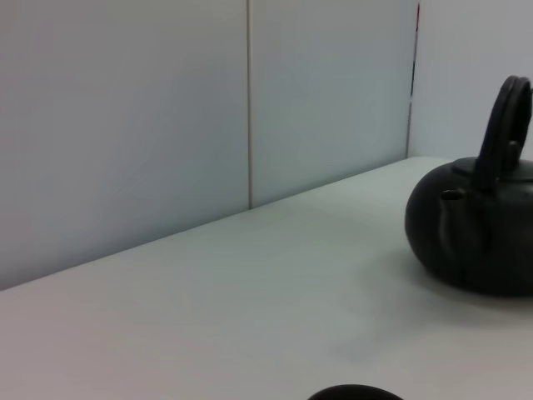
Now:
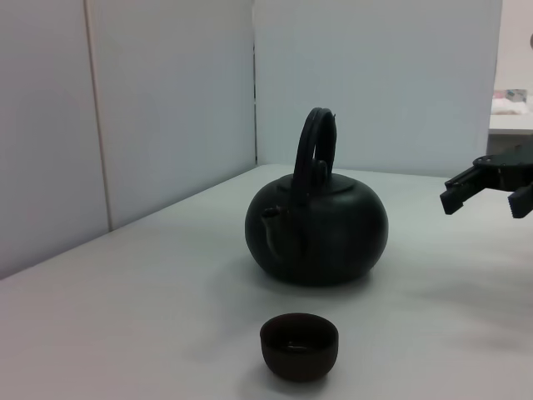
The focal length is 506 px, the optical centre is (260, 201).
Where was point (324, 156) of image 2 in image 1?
[516, 137]
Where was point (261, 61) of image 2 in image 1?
[424, 40]
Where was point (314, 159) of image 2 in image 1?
[506, 138]
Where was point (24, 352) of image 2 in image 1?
[160, 320]
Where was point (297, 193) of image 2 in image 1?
[483, 177]
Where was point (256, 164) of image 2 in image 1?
[407, 156]
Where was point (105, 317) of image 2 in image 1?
[243, 295]
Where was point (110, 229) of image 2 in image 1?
[250, 207]
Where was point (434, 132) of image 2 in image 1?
out of view
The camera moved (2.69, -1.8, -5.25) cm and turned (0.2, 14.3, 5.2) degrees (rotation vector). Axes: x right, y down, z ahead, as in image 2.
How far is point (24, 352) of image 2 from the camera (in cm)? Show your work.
Same point in image 1: (160, 320)
Lens distortion: small
Corrected for the turn = (160, 320) rotated by (-0.2, -14.3, -5.2) degrees = (32, 347)
Parallax in x = 32 - 24 = 8 px, too small to triangulate
Depth ≈ 37.0 cm
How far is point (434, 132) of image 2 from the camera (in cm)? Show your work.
Same point in image 1: out of view, so can't triangulate
Depth ≈ 83.9 cm
